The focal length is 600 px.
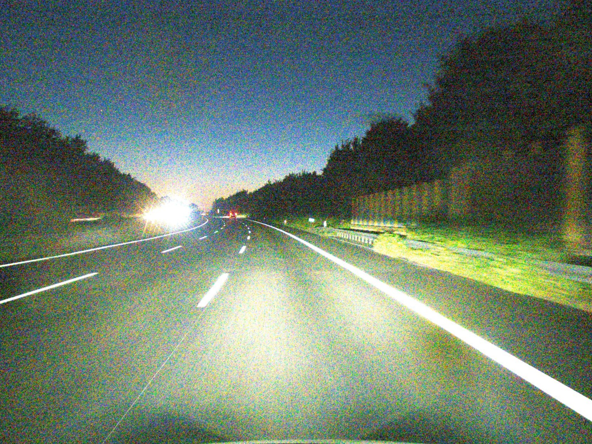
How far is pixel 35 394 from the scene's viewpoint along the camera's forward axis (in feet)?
17.3

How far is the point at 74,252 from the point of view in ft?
92.5

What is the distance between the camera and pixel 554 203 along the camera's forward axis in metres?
15.6

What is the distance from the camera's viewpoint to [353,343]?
7.58 metres

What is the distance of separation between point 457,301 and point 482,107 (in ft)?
55.4

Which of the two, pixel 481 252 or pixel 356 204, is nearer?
pixel 481 252

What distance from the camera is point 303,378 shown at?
19.3ft

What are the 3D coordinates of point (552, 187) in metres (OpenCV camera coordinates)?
(6.71, -0.86, 15.66)

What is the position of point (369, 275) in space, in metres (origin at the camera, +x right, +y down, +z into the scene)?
(2.06, 1.44, 16.81)

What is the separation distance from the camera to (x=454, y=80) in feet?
95.5

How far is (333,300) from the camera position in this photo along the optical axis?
1159cm

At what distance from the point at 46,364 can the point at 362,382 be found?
339cm

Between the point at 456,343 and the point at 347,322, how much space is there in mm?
2024

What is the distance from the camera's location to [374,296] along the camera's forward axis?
1234 centimetres

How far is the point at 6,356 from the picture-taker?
671cm

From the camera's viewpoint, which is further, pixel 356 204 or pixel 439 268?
pixel 356 204

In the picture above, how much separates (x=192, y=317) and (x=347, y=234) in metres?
37.2

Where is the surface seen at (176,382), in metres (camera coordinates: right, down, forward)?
(-1.15, 1.48, 5.77)

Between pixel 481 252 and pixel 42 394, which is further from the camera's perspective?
pixel 481 252

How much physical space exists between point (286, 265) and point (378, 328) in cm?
1179

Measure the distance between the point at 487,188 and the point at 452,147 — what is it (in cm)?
632

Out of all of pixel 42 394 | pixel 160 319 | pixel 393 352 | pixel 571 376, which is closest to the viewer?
pixel 42 394

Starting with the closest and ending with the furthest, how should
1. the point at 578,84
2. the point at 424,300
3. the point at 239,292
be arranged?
the point at 424,300
the point at 239,292
the point at 578,84
